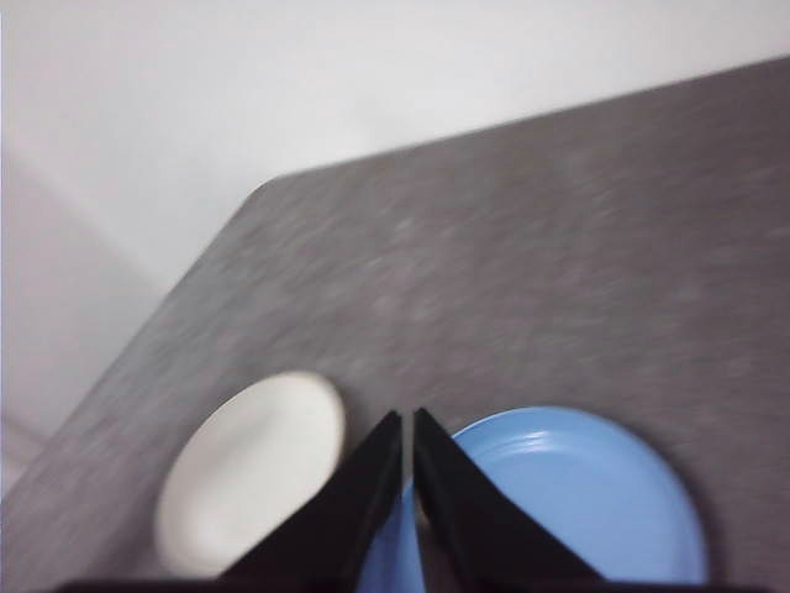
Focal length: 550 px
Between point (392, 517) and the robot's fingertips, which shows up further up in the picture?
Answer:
the robot's fingertips
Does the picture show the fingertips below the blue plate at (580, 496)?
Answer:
no
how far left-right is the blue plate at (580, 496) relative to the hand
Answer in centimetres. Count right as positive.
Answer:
11.7
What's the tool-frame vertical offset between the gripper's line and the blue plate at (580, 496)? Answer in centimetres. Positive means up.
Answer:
-18.9
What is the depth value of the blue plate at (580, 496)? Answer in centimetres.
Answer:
37.4
